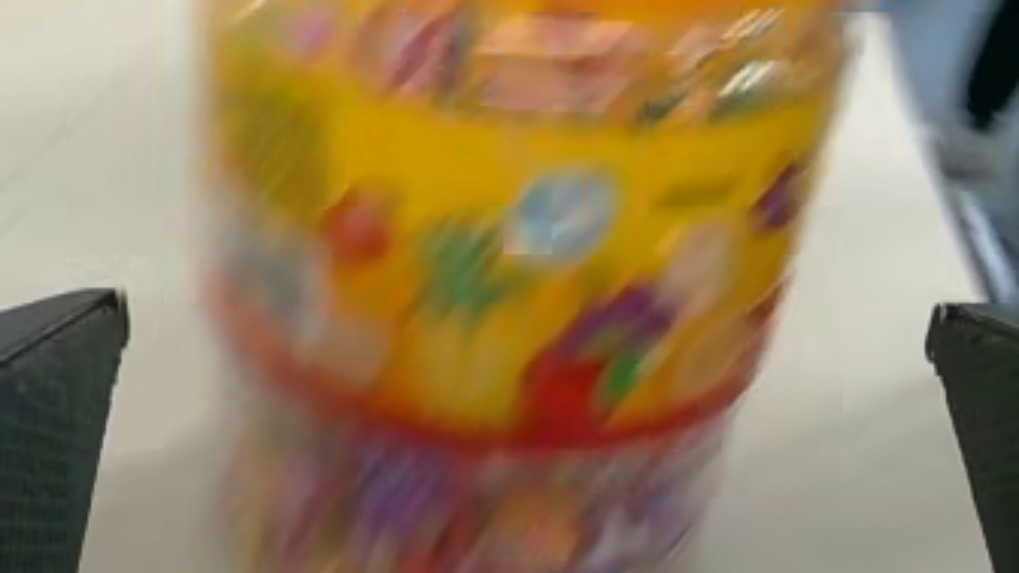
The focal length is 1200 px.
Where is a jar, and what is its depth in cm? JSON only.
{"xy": [529, 137], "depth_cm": 20.3}
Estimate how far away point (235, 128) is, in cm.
23.4
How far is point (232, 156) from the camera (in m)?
0.237
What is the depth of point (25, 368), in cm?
7.8
